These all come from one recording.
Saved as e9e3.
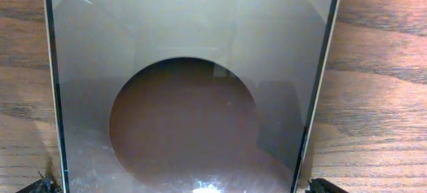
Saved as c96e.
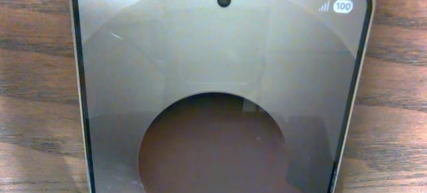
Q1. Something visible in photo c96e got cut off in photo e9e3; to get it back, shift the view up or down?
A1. up

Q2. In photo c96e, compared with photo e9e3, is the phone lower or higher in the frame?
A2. lower

